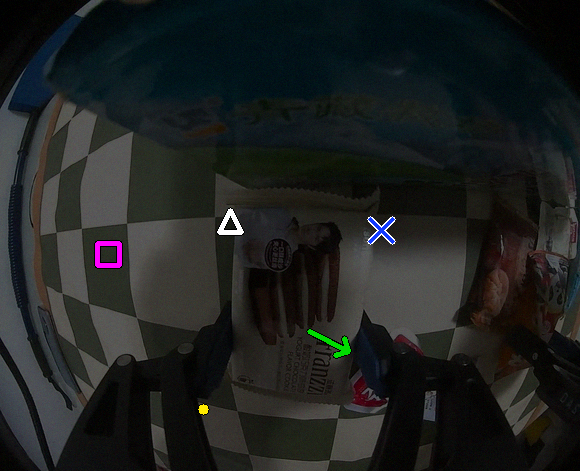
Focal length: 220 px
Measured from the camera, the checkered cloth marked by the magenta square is 13.4 cm away.
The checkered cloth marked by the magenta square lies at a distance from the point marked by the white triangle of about 11.4 cm.
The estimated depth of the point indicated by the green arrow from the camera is 9.0 cm.
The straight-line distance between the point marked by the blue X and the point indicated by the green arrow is 6.4 cm.
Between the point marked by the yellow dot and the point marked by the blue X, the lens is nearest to the point marked by the blue X.
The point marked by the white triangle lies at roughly 12.1 cm from the camera.
